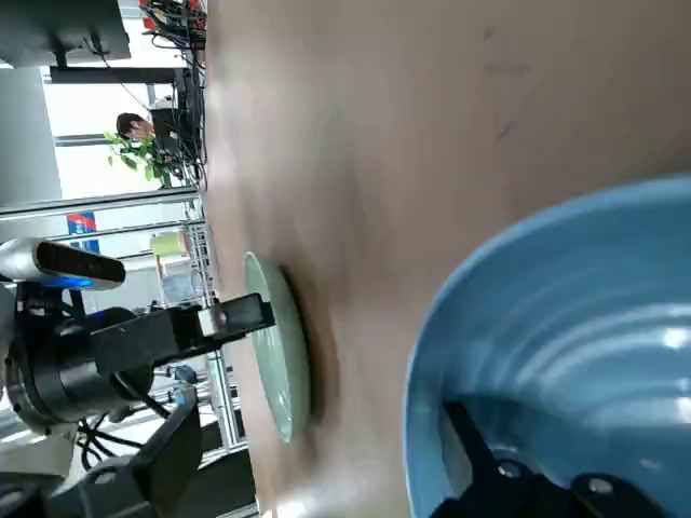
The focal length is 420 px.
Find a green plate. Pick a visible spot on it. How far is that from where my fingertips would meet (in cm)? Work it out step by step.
Where the fingertips would meet: at (324, 407), depth ≈ 15.6 cm
Green plate: at (276, 380), depth ≈ 45.1 cm
Forward = object depth - fingertip depth = 45.1 - 15.6 = 29.5 cm
Right of the fingertips ≈ -6.7 cm
Down from the fingertips ≈ 7.5 cm
Straight-line distance = √(forward² + right² + down²) = √(29.5² + (-6.7)² + 7.5²) = 31.2 cm
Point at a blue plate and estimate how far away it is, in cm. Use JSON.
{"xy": [557, 331], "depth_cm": 11.1}
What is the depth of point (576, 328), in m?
0.107
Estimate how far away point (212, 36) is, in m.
0.637
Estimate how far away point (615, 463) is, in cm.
10.7
